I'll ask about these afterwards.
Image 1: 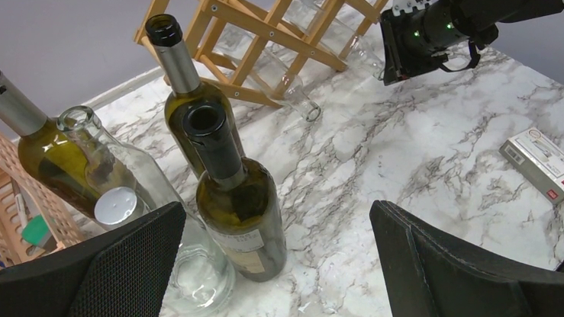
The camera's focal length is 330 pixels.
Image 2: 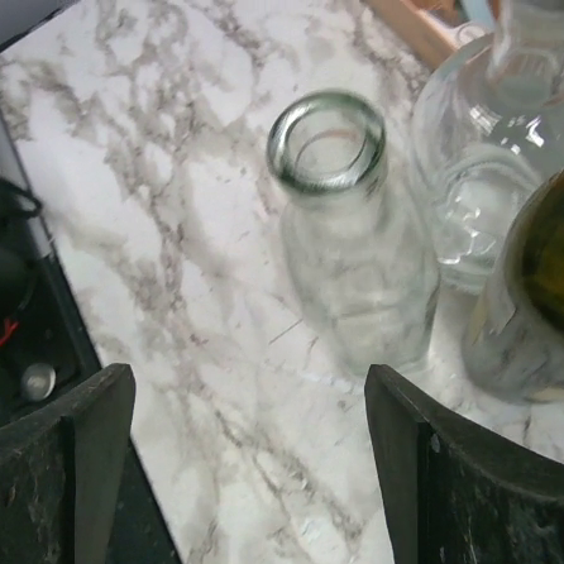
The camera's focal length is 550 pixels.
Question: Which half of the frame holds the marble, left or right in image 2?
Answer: left

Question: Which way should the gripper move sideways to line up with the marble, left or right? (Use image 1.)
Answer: right

